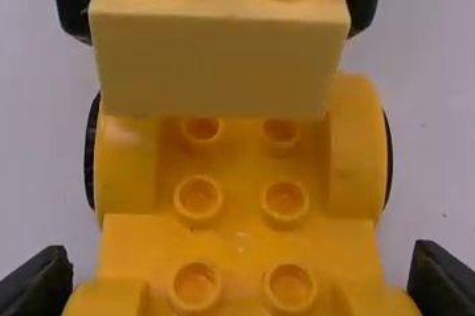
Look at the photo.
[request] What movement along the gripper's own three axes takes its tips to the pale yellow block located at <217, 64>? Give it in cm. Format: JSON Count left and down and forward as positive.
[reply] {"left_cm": 0.4, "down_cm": -4.2, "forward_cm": -0.1}
